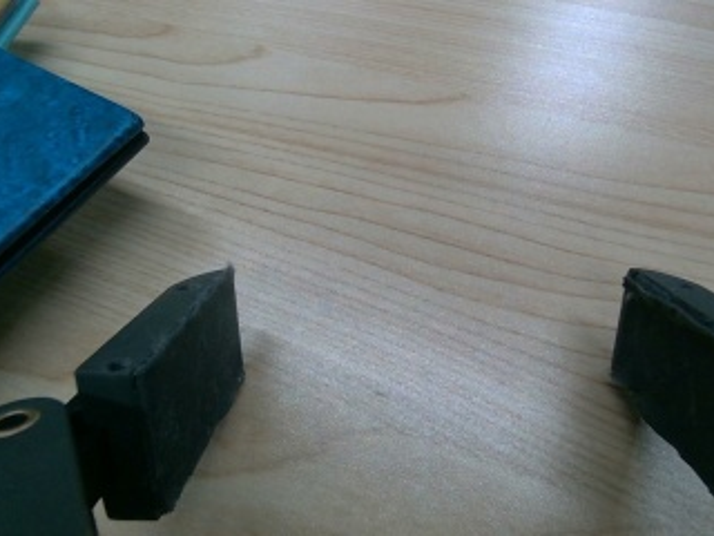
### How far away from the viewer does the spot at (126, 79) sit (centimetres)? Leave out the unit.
15.0

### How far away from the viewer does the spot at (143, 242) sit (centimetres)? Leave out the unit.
12.1

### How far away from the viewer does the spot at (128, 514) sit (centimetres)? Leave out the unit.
6.5

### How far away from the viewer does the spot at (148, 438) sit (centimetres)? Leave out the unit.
6.2

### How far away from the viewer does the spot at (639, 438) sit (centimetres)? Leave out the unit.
9.1

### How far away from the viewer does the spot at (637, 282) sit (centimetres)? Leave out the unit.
8.1

